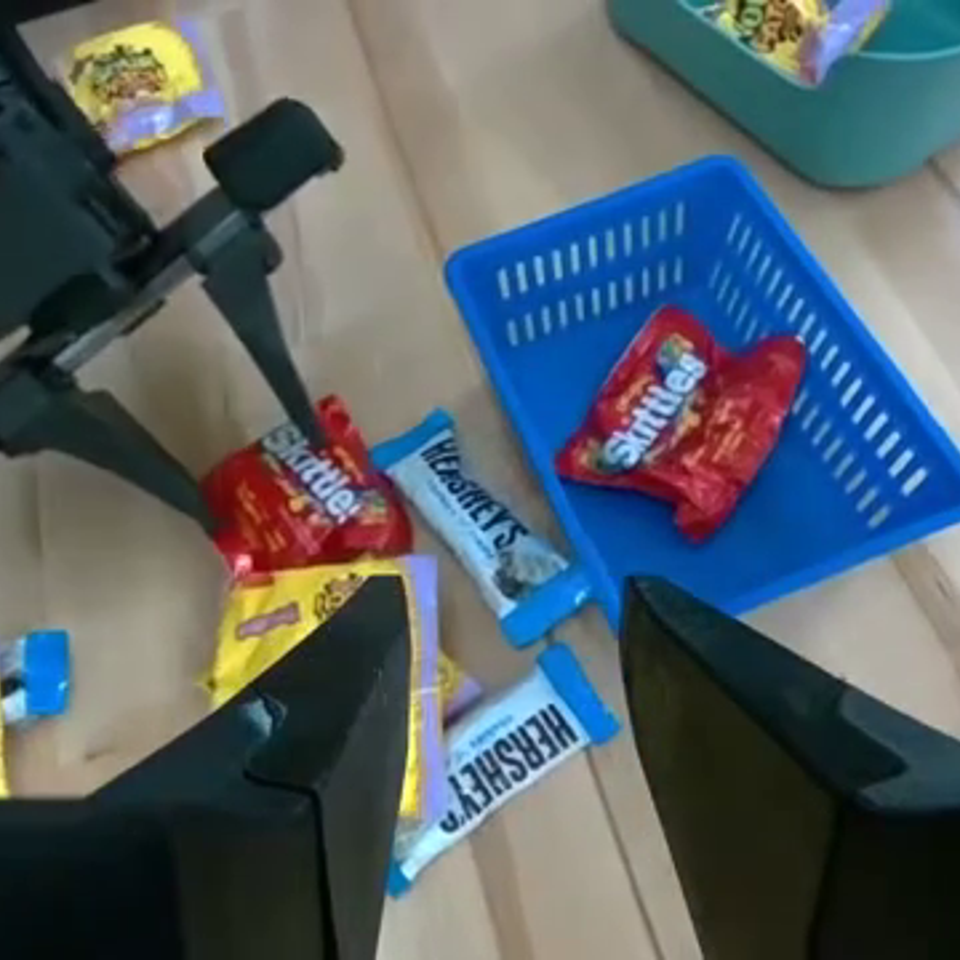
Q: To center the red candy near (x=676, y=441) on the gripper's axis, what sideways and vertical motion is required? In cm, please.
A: To center the red candy near (x=676, y=441) on the tool axis, the gripper moves 7 centimeters to the right and 4 centimeters down.
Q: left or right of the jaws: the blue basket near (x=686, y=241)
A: Going by the photo, right.
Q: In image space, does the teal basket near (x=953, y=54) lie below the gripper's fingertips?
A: No.
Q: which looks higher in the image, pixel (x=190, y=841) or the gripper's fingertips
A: In the image, the gripper's fingertips appear higher than pixel (x=190, y=841).
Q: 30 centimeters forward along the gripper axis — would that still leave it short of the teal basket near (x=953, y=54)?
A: no
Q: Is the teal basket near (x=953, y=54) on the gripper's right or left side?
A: From what I can see, right.
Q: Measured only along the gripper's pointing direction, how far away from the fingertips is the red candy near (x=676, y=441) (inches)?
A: That'd be 8 inches.
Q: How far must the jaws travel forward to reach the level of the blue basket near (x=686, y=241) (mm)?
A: Something like 243 millimeters.
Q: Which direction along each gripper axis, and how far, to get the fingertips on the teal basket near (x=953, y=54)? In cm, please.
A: The gripper should go 16 centimeters to the right, 9 centimeters up and 22 centimeters forward.
